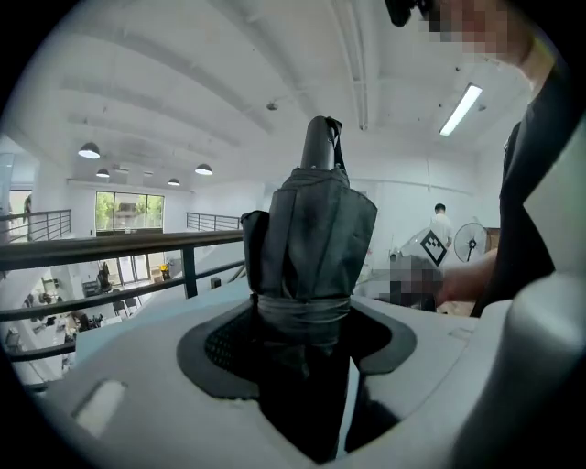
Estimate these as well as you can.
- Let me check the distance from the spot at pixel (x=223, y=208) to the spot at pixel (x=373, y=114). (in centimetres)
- 536.8 cm
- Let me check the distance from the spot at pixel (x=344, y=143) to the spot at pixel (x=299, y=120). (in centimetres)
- 130.2 cm
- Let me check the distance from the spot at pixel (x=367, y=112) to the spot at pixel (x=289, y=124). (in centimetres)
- 201.4 cm
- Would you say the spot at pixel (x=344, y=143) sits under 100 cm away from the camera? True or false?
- false
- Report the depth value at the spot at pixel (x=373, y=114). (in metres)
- 2.218 m
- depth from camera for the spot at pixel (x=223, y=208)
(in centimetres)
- 484.9 cm
